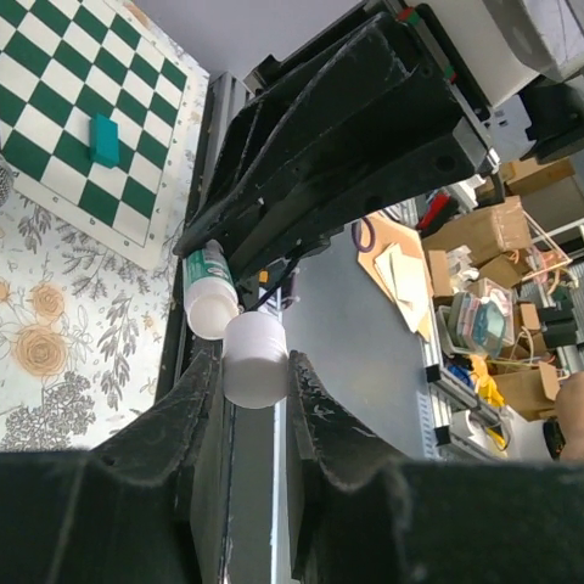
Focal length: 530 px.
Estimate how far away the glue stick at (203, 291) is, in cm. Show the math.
Real span ≈ 1.8 cm
Endpoints: (184, 295), (233, 287)
Apparent span = √((233 − 184)² + (295 − 287)²) = 50 px
Distance = focal length × real span ÷ apparent span = 530 × 1.8 ÷ 50 = 19.1 cm
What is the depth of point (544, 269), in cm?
376.8
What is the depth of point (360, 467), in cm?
7.1
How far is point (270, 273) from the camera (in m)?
0.667
